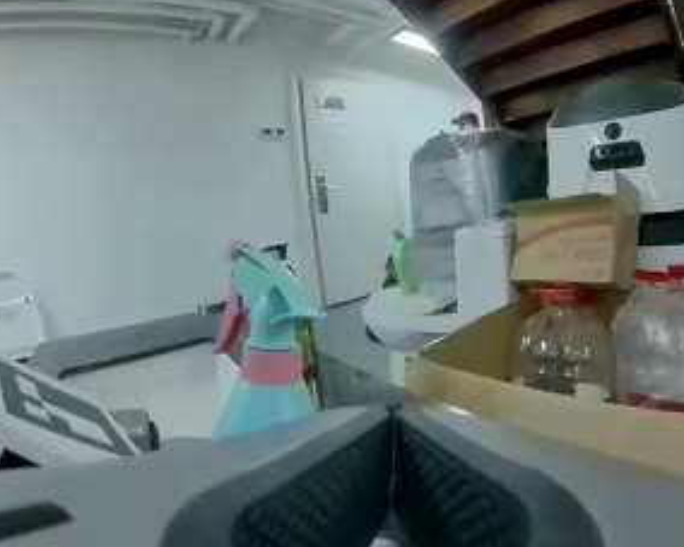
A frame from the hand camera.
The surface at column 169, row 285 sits 2.47 m from the camera.
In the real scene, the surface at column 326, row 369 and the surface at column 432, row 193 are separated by 1.21 m, point to point.
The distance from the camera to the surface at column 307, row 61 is 2.82 m.
